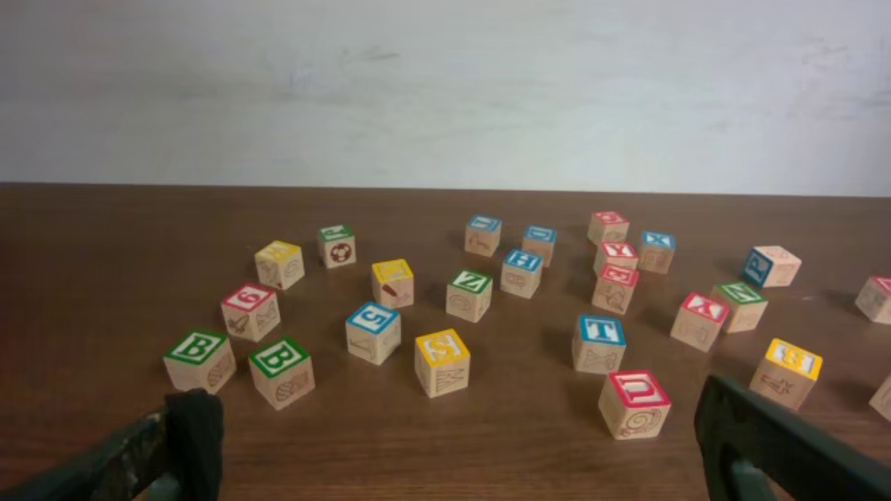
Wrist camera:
If someone behind the camera can't find the block located at (635,404), should I say check to the right or left of the cube located at (787,373)?
=> Left.
Suppose the cube located at (787,373) gets flicked horizontally so it leaves the picture as soon as possible. Does it go left or right?
=> Right.
